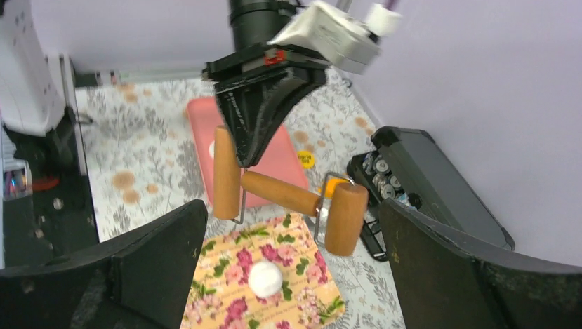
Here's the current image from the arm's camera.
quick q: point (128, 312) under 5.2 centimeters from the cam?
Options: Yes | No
No
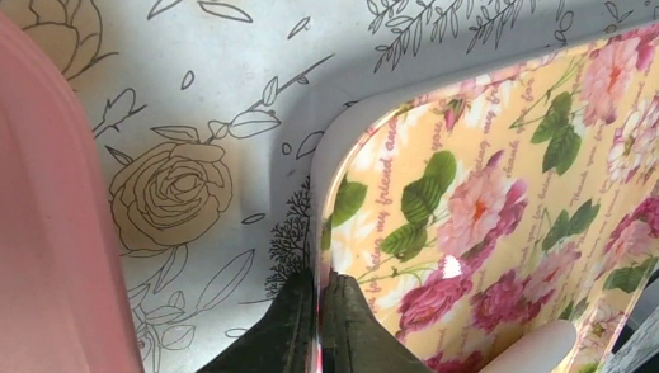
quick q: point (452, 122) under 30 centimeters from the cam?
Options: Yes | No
Yes
